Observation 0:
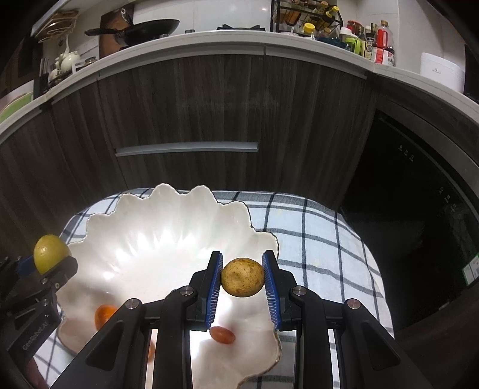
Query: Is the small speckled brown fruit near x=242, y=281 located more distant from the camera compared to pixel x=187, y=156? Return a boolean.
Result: false
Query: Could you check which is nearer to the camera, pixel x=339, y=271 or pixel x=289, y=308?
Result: Depth-wise, of pixel x=339, y=271 and pixel x=289, y=308, the nearer is pixel x=289, y=308.
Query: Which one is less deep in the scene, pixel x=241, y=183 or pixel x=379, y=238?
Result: Between pixel x=241, y=183 and pixel x=379, y=238, the lens is nearest to pixel x=379, y=238.
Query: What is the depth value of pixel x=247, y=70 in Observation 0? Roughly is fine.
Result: Seen from the camera, pixel x=247, y=70 in Observation 0 lies at a depth of 0.44 meters.
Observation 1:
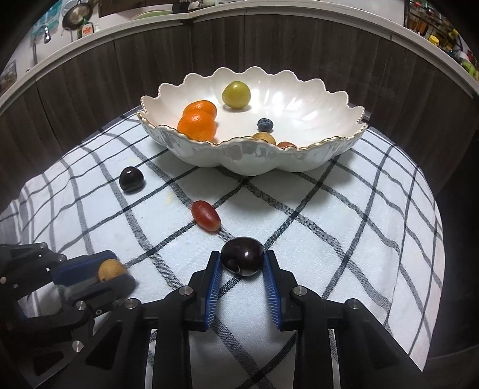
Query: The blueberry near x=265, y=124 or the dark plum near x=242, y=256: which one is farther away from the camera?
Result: Of the blueberry near x=265, y=124 and the dark plum near x=242, y=256, the one with the larger depth is the blueberry.
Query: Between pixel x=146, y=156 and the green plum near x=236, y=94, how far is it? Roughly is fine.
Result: Straight-line distance, the green plum near x=236, y=94 to pixel x=146, y=156: 0.16 meters.
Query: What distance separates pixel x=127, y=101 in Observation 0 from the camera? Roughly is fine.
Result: Pixel x=127, y=101 in Observation 0 lies at roughly 0.47 meters from the camera.
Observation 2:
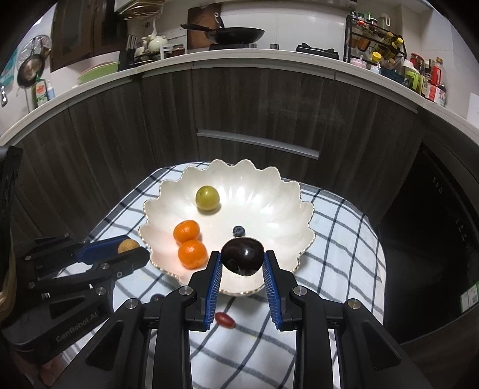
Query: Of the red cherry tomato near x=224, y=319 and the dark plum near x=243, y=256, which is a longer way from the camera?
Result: Seen from the camera, of the red cherry tomato near x=224, y=319 and the dark plum near x=243, y=256 the further one is the red cherry tomato.
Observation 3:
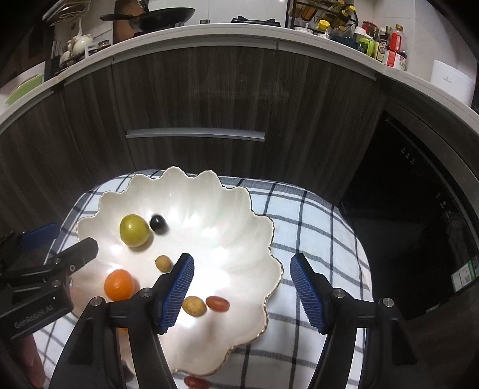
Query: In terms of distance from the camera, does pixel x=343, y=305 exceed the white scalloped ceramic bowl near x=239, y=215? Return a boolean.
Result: false
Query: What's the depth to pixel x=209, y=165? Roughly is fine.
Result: The camera sees pixel x=209, y=165 at a depth of 0.74 meters.
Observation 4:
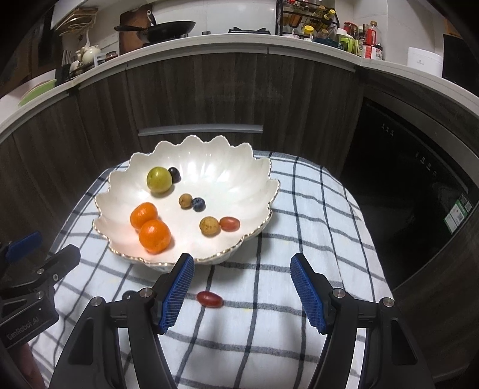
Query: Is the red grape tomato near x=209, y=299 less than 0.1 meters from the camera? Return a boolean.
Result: false
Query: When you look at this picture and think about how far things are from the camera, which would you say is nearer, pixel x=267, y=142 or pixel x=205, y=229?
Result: Of pixel x=267, y=142 and pixel x=205, y=229, the shallower in depth is pixel x=205, y=229.
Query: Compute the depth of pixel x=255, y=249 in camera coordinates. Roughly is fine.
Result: Measured from the camera, pixel x=255, y=249 is 0.25 meters away.
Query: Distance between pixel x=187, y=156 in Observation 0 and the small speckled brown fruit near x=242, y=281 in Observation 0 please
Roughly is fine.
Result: The 3D distance between pixel x=187, y=156 in Observation 0 and the small speckled brown fruit near x=242, y=281 in Observation 0 comes to 0.63 meters.
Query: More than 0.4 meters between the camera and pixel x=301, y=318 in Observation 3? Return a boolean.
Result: false
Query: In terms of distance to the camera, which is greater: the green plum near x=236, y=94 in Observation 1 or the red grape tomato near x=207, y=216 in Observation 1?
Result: Of the green plum near x=236, y=94 in Observation 1 and the red grape tomato near x=207, y=216 in Observation 1, the one with the larger depth is the green plum.
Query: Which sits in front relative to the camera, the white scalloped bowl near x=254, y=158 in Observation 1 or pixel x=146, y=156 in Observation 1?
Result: Looking at the white scalloped bowl near x=254, y=158 in Observation 1 and pixel x=146, y=156 in Observation 1, the camera sits closer to the white scalloped bowl near x=254, y=158 in Observation 1.
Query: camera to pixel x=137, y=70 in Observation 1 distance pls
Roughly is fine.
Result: Pixel x=137, y=70 in Observation 1 lies at roughly 0.60 meters from the camera.
